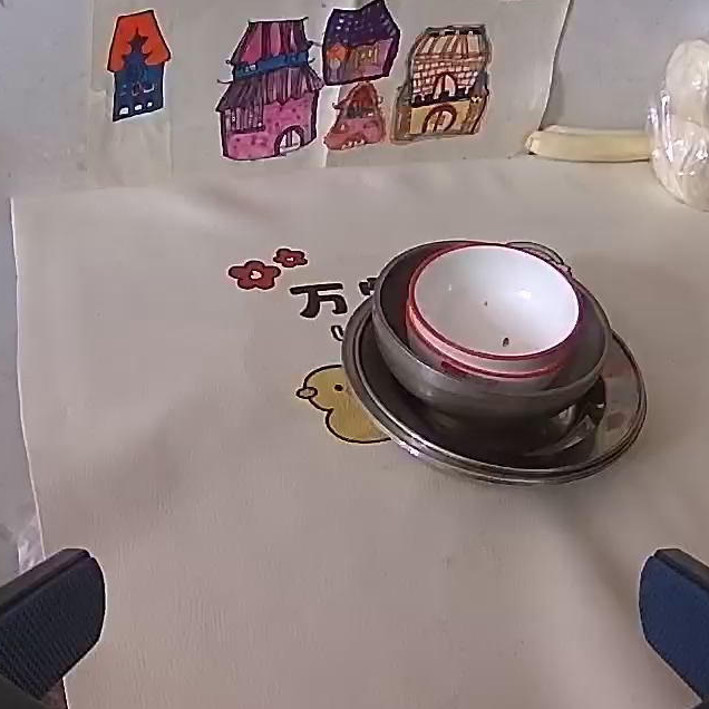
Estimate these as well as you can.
<question>Which side should I shove the steel bowl @ x=483, y=400 from, right or left, so it slides out of the frame across the more distant side edge?</question>
<answer>Right.</answer>
<question>Of the two sideways gaps around the steel bowl @ x=483, y=400, is the gap to the left border the smaller one?</question>
<answer>No.</answer>
